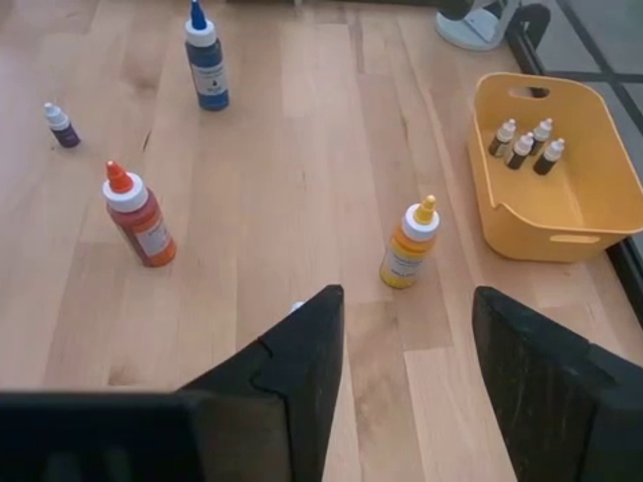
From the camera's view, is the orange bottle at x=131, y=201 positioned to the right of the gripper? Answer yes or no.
No.
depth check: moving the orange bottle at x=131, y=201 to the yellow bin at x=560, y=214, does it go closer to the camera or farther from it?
farther
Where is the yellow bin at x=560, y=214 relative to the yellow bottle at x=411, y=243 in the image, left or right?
right
